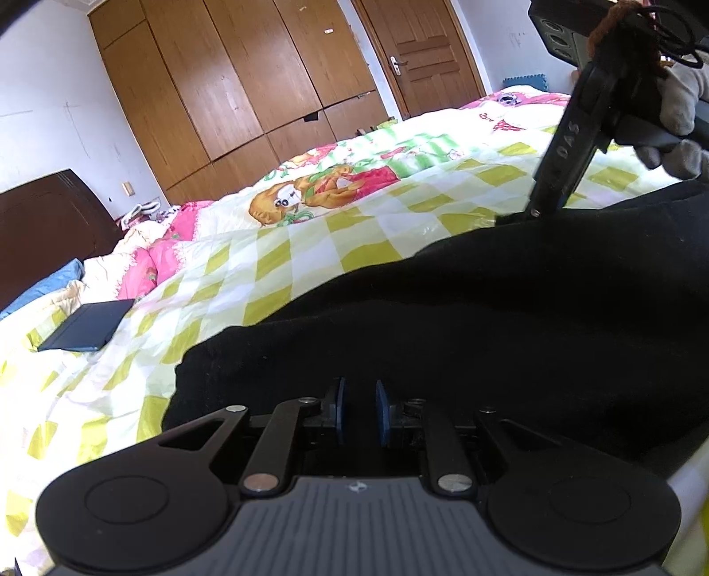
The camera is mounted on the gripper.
In camera coordinates, point 539,361 has a depth of 135 millimetres.
Point 446,290 has a depth from the camera of 180 millimetres.
The distance between the lens and point 237,272 is 433 millimetres.
The z-distance from the camera to point 344,120 is 1993 millimetres.
The camera is separated from point 80,204 by 936 millimetres.
From point 539,361 to point 240,132 it is 2282 millimetres.
